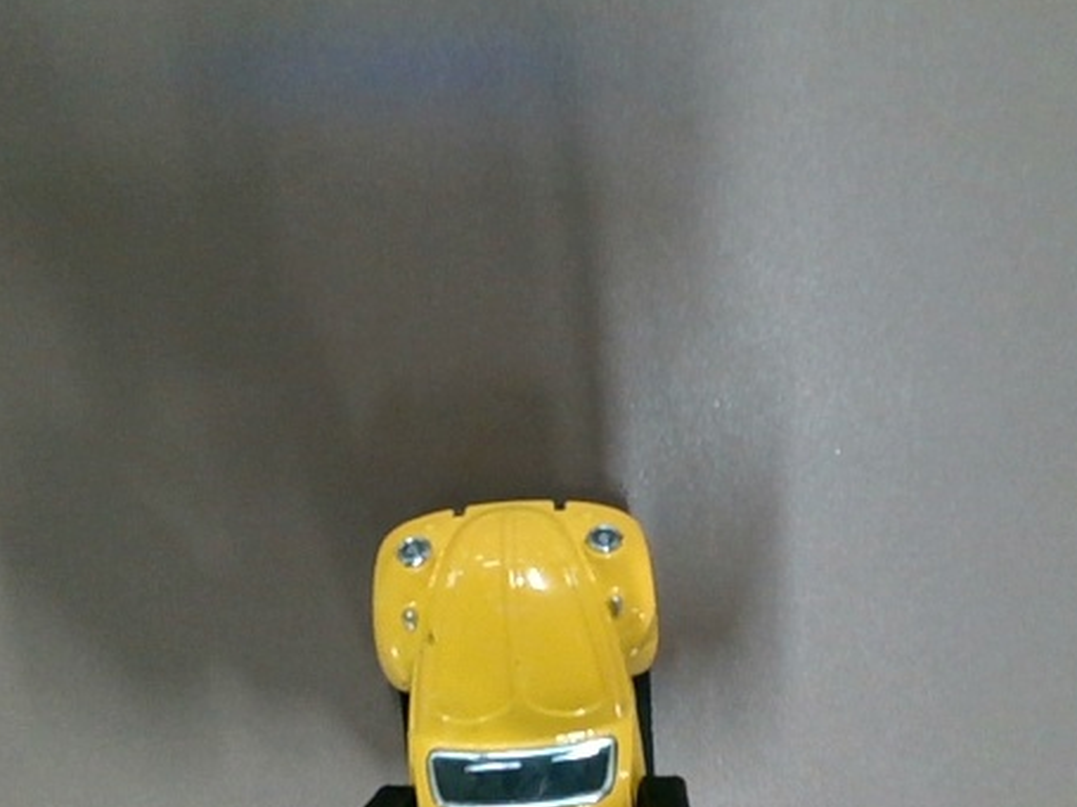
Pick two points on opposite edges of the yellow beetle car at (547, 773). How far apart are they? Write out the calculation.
Actual size ≈ 3.5 cm
Edges: (410, 773), (642, 773)
Apparent size = 642 - 410 = 232 px
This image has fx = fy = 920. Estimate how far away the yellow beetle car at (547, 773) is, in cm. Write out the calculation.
Depth = focal length * actual size / apparent size = 920 * 3.5 / 232 = 13.9 cm
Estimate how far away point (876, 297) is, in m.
0.155
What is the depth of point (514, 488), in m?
0.162
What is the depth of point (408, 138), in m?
0.145
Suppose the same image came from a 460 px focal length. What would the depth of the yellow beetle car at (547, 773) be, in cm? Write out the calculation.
Depth = focal length * actual size / apparent size = 460 * 3.5 / 232 = 6.9 cm
